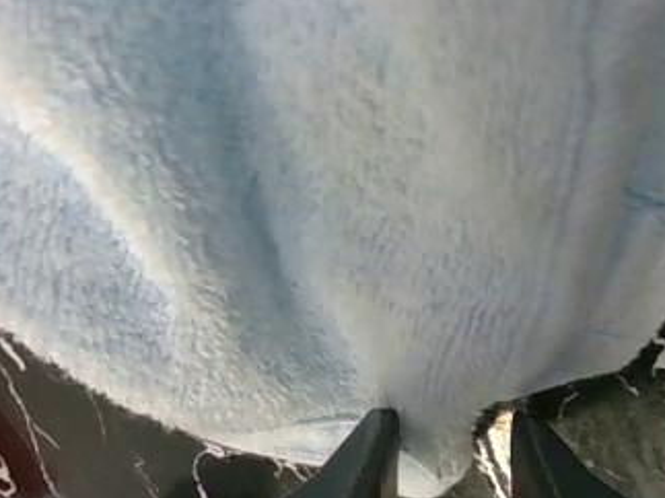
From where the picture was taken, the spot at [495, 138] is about ten centimetres away.
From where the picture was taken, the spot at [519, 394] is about thirteen centimetres away.
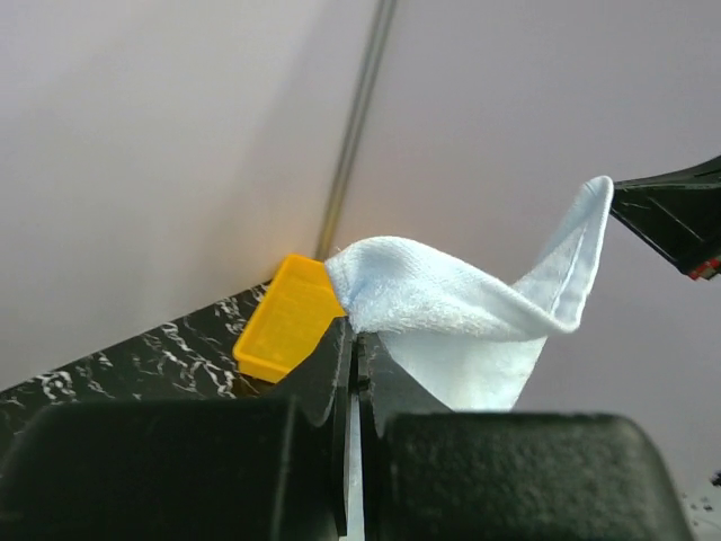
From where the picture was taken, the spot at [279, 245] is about one hundred six centimetres away.
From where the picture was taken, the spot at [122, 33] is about fifty-five centimetres away.
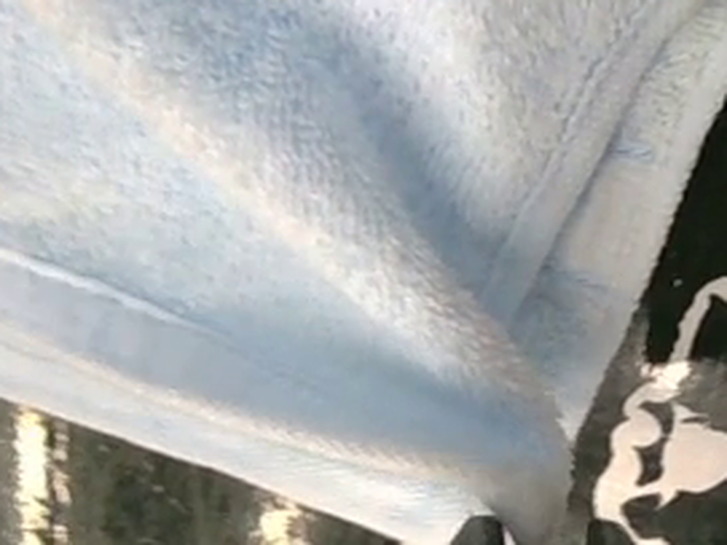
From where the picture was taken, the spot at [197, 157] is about sixteen centimetres away.
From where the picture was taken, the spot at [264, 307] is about seventeen centimetres away.
